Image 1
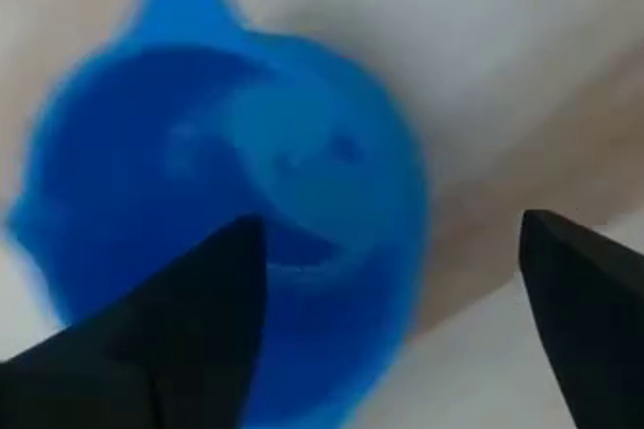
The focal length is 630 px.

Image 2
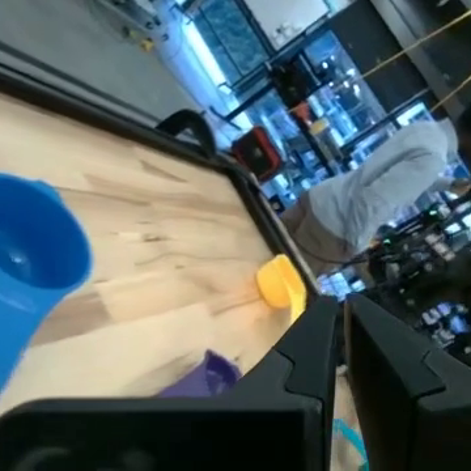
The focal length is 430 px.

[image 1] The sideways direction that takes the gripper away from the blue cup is right.
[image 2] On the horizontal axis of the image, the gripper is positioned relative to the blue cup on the right.
